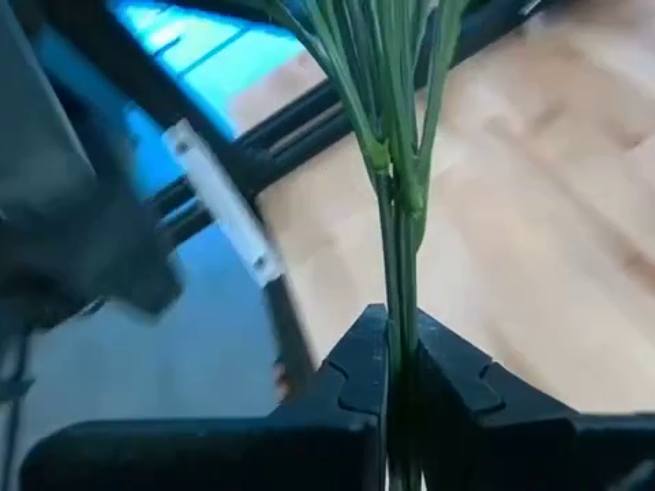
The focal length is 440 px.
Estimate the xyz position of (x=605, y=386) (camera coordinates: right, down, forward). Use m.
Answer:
(0.155, 0.079, 0.236)

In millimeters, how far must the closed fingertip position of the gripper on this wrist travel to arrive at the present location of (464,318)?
201

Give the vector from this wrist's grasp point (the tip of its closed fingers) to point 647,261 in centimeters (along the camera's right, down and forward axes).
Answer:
(17.8, -0.9, 14.9)

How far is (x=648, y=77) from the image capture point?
12.52 inches

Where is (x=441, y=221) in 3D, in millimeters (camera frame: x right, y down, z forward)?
(89, -19, 338)

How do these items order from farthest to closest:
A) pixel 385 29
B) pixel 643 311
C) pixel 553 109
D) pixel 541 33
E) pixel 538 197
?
pixel 541 33 → pixel 553 109 → pixel 538 197 → pixel 643 311 → pixel 385 29

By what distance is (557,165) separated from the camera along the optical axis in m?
0.317

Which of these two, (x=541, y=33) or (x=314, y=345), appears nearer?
(x=314, y=345)

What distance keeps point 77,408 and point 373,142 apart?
1.861m

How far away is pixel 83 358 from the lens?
5.671 ft

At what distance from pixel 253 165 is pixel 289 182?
0.126ft

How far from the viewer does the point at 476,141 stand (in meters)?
0.362

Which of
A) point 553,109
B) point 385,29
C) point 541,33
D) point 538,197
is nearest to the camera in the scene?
point 385,29

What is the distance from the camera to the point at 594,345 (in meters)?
0.248

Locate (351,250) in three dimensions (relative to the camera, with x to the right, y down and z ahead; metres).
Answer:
(0.020, 0.004, 0.363)

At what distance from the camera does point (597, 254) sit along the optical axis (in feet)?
0.894

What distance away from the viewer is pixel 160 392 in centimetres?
143.8

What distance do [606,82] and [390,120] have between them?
341mm

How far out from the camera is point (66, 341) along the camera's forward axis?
182.9 cm

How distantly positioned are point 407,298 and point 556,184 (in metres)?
0.271

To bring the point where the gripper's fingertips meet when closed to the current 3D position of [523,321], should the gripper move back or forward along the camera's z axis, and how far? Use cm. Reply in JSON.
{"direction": "forward", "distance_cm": 16.6}

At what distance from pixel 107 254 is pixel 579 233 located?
0.284 meters

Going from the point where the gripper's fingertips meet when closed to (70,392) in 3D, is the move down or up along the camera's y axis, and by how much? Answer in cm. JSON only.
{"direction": "down", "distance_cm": 51.7}

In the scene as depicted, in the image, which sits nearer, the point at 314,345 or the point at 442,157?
the point at 314,345

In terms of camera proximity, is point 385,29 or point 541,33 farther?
point 541,33

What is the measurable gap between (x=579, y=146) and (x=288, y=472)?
1.150ft

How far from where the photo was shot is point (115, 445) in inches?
1.45
